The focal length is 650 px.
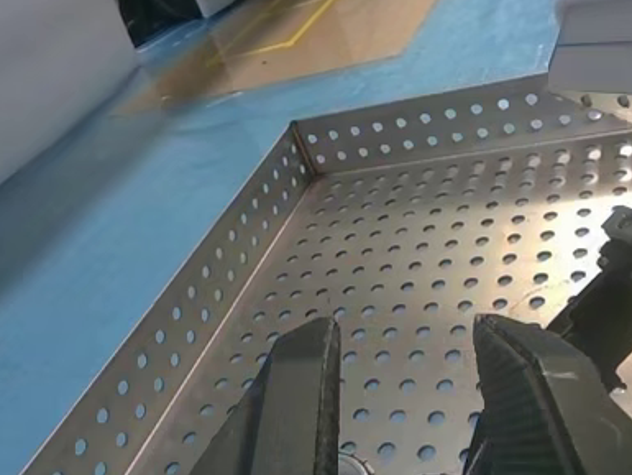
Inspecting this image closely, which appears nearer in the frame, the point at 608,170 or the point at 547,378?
the point at 547,378

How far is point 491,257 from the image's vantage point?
0.931 ft

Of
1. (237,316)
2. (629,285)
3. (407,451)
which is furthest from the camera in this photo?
(237,316)

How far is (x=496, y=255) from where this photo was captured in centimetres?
28.3

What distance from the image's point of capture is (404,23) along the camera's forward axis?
2.020 feet

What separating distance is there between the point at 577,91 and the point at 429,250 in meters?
0.178

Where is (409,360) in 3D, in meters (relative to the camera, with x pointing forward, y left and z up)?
(0.250, -0.037, -0.049)

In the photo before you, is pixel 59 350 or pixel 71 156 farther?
pixel 71 156

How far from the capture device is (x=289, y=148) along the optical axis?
0.401m

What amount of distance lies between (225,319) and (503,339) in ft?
0.812

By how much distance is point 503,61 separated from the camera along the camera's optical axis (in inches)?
18.12

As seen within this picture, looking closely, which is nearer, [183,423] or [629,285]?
[629,285]

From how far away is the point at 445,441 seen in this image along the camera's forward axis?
0.697 feet

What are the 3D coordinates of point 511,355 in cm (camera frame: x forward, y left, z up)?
(8.4, -2.6, -1.6)

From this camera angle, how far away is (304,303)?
310mm

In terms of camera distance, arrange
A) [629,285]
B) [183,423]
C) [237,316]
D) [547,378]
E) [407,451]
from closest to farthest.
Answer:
[547,378] → [629,285] → [407,451] → [183,423] → [237,316]

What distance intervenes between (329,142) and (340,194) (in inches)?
1.44

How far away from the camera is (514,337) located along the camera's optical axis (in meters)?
0.087

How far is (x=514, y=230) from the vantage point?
29.3 centimetres

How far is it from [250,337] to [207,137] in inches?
11.45

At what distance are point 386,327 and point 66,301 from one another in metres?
0.229

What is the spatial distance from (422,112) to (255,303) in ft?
0.468

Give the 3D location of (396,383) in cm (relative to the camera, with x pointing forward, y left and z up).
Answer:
(24.3, -3.1, -5.6)
